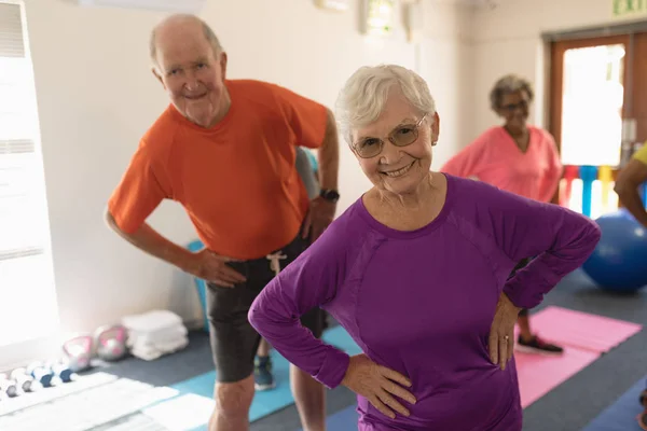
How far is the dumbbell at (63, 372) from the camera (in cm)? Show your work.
Endpoints: (52, 363), (72, 380)
Physical size ≈ 14.5 cm
Size in pixels = √((72 - 52)² + (380 - 363)²) = 26 px
Focal length ≈ 580 px
Distance = focal length × physical size / size in pixels = 580 × 14.5 / 26 = 323.5 cm
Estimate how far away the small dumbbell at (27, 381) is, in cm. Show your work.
Endpoints: (17, 368), (32, 391)
Physical size ≈ 14.8 cm
Size in pixels = √((32 - 17)² + (391 - 368)²) = 27 px
Distance = focal length × physical size / size in pixels = 580 × 14.8 / 27 = 317.9 cm
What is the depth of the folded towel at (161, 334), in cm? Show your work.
Endpoints: (128, 337), (187, 332)
Physical size ≈ 36.6 cm
Size in pixels = √((187 - 128)² + (337 - 332)²) = 59 px
Distance = focal length × physical size / size in pixels = 580 × 36.6 / 59 = 359.8 cm
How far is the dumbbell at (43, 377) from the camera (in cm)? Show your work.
Endpoints: (28, 372), (54, 372)
Physical size ≈ 14.3 cm
Size in pixels = 54 - 28 = 26 px
Distance = focal length × physical size / size in pixels = 580 × 14.3 / 26 = 319.0 cm
